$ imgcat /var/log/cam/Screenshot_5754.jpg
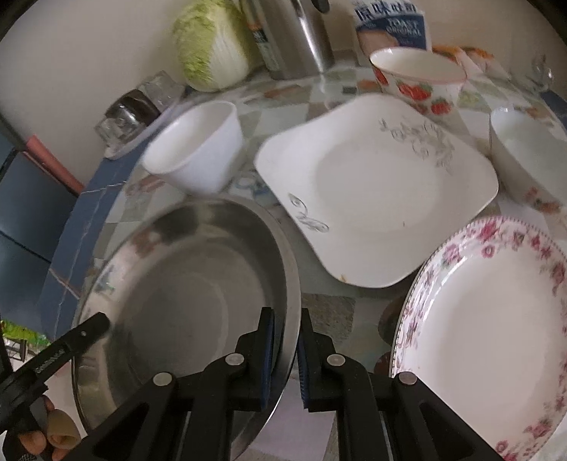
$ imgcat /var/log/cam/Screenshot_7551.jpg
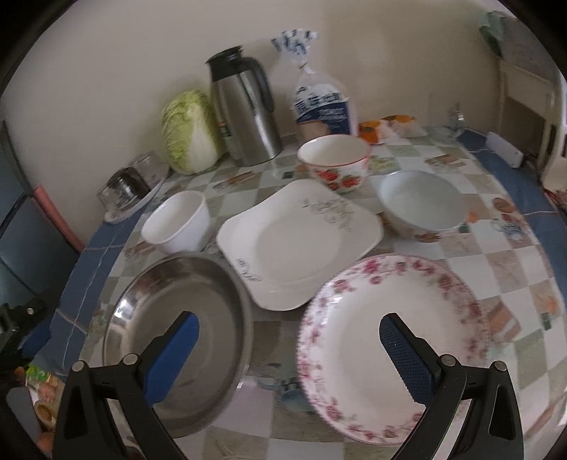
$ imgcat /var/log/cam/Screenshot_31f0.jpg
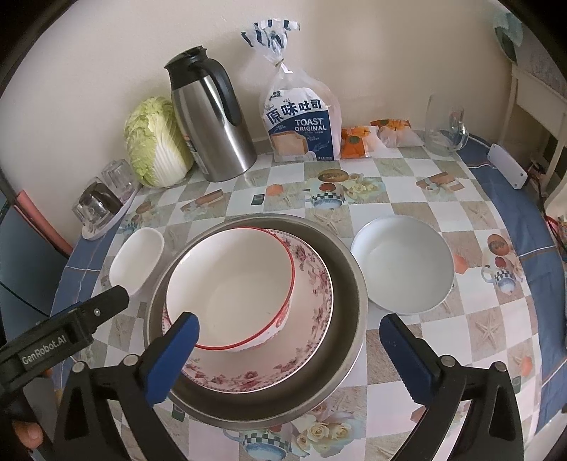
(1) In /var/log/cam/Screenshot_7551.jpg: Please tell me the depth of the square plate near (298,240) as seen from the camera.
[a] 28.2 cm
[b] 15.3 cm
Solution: [a]
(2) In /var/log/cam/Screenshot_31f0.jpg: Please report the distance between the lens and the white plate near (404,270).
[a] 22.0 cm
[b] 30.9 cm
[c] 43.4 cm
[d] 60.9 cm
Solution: [a]
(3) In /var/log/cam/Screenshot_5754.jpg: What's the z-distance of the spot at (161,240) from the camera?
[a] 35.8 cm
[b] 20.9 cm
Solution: [b]
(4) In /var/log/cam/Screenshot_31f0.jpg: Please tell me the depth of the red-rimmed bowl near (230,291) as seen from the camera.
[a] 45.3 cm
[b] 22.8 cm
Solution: [b]
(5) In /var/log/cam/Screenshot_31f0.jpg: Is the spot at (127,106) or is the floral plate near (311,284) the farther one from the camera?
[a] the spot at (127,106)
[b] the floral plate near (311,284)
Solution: [a]
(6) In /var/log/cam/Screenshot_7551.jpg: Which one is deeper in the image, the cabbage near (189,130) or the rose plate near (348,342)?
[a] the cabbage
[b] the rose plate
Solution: [a]
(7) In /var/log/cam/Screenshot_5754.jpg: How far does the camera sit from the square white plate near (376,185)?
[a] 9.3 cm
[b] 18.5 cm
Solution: [b]
